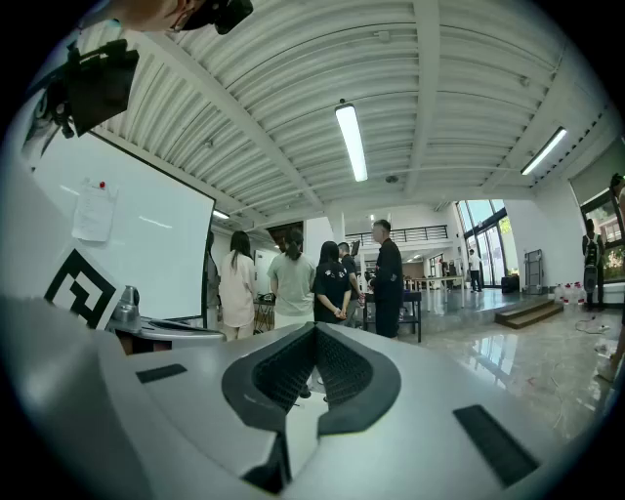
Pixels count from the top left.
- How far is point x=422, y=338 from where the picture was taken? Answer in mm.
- Looks like 1941 mm.
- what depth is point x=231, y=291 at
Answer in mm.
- Close to 1132 mm.
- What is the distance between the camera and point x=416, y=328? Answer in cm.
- Looks like 219.7 cm.
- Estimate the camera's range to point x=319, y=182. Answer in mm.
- Estimated at 2508 mm.
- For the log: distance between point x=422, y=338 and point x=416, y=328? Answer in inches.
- ~10.5 in
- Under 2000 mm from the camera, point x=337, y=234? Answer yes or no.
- no
